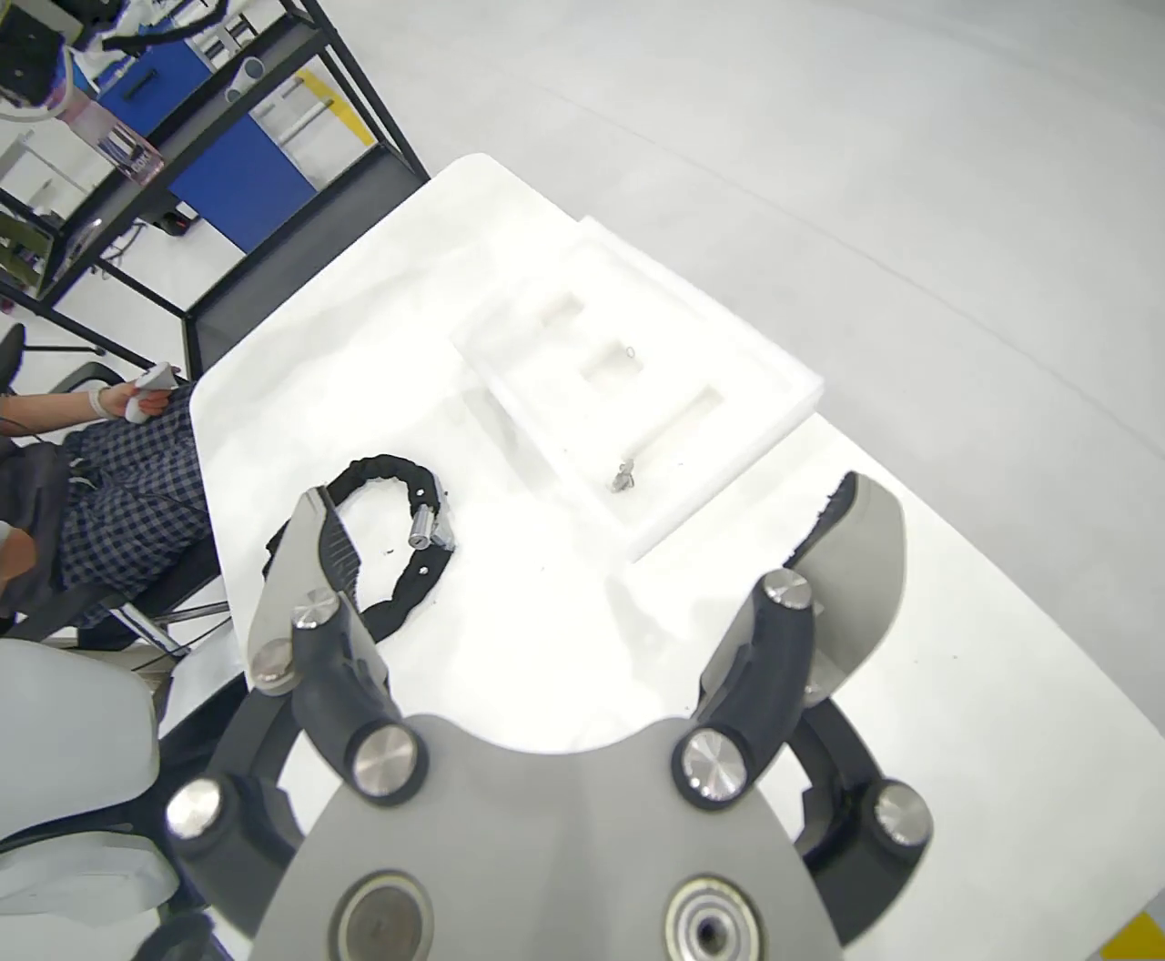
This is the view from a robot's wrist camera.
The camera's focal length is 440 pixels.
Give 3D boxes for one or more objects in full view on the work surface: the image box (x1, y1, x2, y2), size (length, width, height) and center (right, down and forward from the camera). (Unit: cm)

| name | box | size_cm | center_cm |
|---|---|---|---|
| white foam tray | [453, 218, 823, 561] | [29.7, 20.0, 4.1] | [3.0, -10.2, 39.8] |

